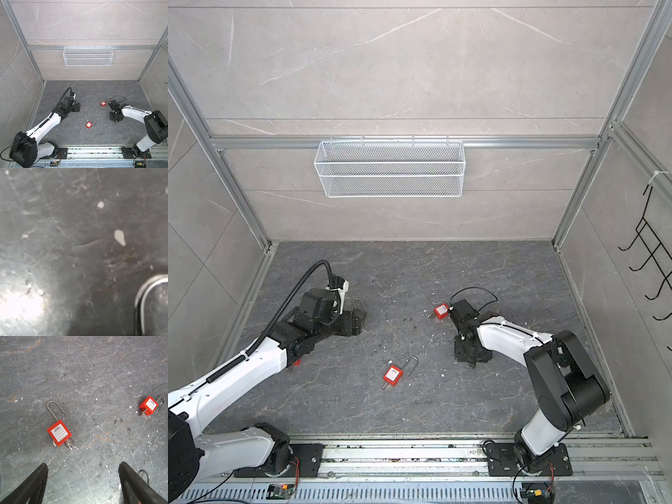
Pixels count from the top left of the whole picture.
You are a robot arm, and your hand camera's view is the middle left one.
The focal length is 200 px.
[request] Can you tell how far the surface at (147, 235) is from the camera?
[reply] approximately 8.1 cm
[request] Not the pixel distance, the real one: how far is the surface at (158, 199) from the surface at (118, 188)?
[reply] approximately 1.7 cm
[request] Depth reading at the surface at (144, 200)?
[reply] approximately 7.7 cm
